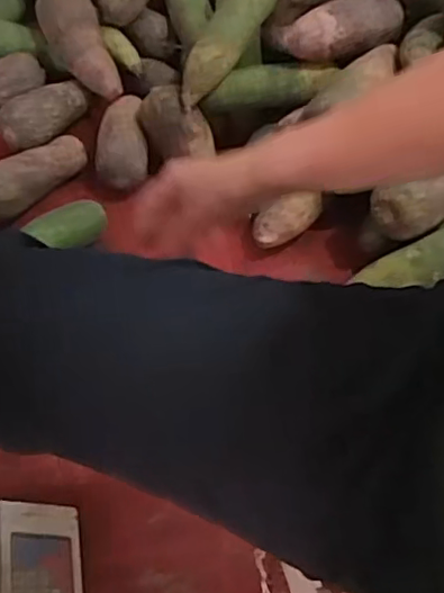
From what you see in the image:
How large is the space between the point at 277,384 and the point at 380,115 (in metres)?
0.20

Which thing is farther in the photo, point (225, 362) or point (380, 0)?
point (380, 0)

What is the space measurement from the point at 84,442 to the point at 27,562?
0.882 ft

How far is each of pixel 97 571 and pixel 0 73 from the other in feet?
2.10

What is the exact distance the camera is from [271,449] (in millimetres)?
375

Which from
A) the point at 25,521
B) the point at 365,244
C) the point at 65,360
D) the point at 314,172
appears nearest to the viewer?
the point at 65,360

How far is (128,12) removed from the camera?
920mm

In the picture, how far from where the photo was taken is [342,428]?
0.37 meters

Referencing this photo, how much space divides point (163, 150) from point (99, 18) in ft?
0.77

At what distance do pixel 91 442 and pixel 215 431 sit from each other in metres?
0.07

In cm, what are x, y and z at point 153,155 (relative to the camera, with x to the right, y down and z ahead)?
(-9.4, -19.0, 86.2)

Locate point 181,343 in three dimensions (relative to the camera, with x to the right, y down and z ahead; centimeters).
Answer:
(-2.5, 2.8, 37.7)

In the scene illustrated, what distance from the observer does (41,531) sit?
1.913 feet

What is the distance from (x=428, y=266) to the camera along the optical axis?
0.77 metres

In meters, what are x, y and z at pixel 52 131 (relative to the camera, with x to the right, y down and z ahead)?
(-0.223, -0.217, 0.818)

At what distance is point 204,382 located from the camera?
0.38 metres

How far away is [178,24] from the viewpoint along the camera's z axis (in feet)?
3.00

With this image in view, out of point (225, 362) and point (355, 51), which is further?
point (355, 51)

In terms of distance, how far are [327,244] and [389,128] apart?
1.305 ft

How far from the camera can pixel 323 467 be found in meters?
0.37

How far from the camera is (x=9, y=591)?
0.53 m

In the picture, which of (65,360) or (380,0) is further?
(380,0)

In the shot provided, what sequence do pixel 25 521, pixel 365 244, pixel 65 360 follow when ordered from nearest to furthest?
1. pixel 65 360
2. pixel 25 521
3. pixel 365 244
